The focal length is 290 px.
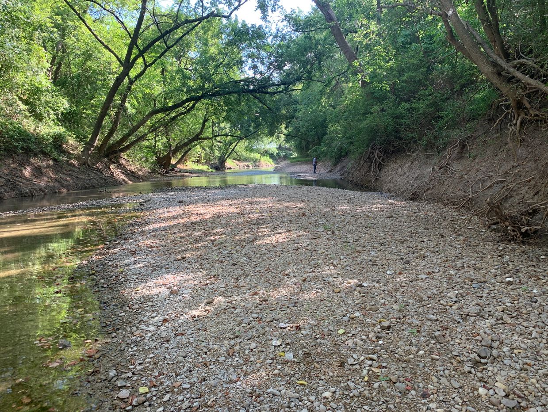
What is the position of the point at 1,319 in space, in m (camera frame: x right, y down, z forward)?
(-3.53, 1.47, 3.82)

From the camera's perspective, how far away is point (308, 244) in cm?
614

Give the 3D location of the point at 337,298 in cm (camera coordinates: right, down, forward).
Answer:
(86, 125, 397)

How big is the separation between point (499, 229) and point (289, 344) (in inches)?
227

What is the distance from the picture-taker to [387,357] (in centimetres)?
286

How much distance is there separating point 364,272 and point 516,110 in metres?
6.18

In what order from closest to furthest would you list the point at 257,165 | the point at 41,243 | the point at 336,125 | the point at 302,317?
the point at 302,317
the point at 41,243
the point at 336,125
the point at 257,165

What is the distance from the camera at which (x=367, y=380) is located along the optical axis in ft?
8.62

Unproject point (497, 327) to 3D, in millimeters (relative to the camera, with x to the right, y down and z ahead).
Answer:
(2409, 1314, 3170)

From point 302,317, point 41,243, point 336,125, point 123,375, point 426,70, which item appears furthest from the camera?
point 336,125

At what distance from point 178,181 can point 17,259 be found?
21060 mm

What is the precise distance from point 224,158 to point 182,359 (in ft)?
166

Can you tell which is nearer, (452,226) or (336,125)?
(452,226)

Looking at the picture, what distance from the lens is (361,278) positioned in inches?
177

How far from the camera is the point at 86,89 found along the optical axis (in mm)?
21250

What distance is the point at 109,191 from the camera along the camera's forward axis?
57.9ft

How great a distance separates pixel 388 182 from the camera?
1562cm

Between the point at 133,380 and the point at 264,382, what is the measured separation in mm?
1245

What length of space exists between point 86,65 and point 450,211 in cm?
2468

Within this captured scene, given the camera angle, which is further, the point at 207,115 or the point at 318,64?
the point at 207,115

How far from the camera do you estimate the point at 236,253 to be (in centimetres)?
592

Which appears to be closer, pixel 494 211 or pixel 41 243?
pixel 494 211

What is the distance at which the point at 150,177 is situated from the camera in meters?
28.6
